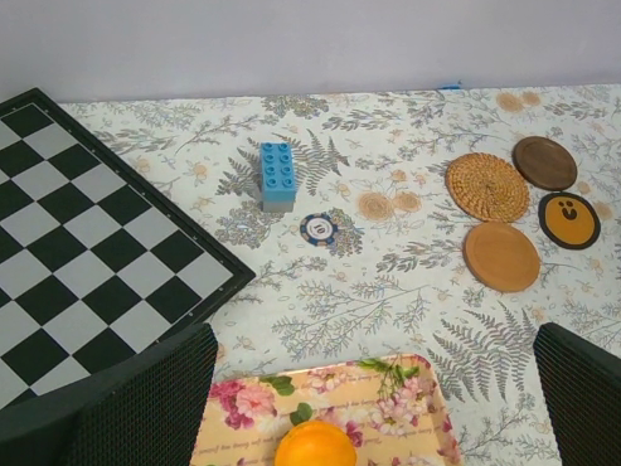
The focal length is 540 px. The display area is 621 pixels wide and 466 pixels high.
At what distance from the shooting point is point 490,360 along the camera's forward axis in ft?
1.69

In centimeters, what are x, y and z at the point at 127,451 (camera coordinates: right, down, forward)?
(-3.3, 3.9, 10.0)

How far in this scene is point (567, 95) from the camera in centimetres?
77.3

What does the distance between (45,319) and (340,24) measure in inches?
16.74

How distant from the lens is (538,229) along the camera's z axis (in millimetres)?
620

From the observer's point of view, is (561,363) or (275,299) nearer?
(561,363)

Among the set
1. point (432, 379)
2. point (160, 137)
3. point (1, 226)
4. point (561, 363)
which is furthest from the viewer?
point (160, 137)

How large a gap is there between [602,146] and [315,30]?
0.43 metres

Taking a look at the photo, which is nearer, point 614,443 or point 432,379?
point 614,443

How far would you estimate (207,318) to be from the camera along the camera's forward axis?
49.4 cm

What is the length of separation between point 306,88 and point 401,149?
0.14 metres

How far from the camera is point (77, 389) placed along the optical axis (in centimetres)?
9.9

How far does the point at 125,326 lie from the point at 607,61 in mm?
752

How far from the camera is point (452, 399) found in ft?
1.60

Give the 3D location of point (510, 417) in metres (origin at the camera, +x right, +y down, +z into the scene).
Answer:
(0.190, 0.175, 0.485)

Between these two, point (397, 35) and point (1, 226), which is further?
point (397, 35)

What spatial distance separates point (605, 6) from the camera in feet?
2.25

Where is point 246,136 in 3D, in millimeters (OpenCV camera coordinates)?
(-70, -109, 640)

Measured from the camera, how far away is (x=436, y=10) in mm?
635

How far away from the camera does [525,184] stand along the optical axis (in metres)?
0.65

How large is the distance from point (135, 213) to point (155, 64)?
0.18 metres

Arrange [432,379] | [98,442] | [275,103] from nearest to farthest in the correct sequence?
[98,442] < [432,379] < [275,103]

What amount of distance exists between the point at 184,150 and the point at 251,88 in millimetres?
121
